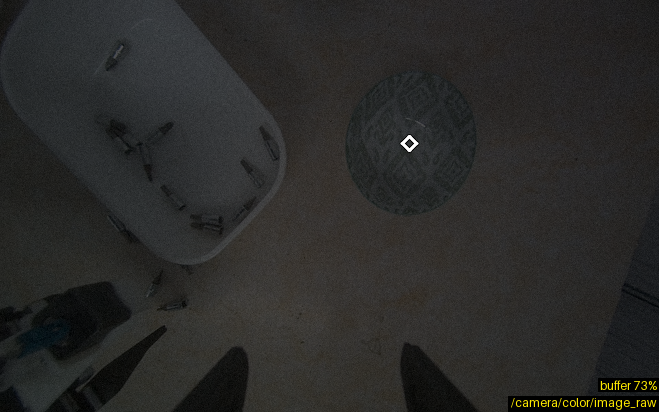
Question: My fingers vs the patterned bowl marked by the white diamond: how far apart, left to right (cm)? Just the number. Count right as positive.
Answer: 9.2

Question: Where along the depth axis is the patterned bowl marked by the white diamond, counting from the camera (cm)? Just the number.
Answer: 25.6

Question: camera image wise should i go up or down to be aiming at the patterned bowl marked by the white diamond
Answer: up

